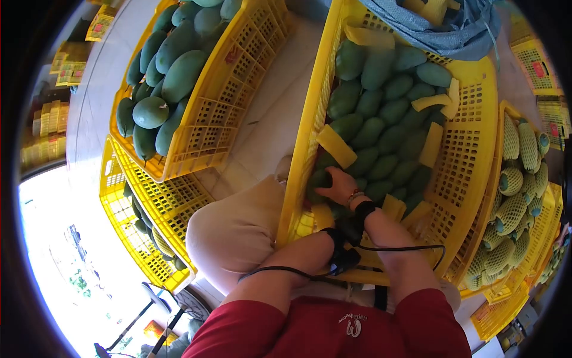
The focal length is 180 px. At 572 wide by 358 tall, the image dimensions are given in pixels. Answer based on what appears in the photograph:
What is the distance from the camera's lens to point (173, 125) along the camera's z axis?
12.71 inches

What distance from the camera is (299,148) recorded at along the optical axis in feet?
0.92

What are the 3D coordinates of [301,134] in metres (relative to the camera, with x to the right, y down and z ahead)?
(0.003, -0.069, 0.274)

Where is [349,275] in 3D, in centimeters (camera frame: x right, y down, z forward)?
(9.6, 18.2, 30.8)

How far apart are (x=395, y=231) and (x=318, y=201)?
12.95 inches

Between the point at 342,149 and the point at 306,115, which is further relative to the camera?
the point at 342,149

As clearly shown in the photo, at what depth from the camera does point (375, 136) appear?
0.48 meters

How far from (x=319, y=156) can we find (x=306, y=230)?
0.22m

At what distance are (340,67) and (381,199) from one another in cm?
39.5

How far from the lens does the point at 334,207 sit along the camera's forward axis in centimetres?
53.7

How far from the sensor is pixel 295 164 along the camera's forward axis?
0.943 feet

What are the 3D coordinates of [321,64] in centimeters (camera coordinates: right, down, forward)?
(3.6, -18.2, 24.6)

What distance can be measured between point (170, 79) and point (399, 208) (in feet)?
2.19

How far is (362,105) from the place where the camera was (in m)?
0.46

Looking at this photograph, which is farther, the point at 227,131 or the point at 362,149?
the point at 227,131

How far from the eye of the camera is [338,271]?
0.31 m

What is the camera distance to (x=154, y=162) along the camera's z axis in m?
0.37

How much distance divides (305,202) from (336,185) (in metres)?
0.17

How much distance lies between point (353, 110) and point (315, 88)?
0.25 metres

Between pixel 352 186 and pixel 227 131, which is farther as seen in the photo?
pixel 227 131

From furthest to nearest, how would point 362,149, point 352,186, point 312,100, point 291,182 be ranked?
point 362,149
point 352,186
point 291,182
point 312,100

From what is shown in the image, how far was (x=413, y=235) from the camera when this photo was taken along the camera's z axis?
0.49 m

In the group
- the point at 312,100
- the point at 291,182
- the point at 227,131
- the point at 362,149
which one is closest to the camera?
the point at 312,100
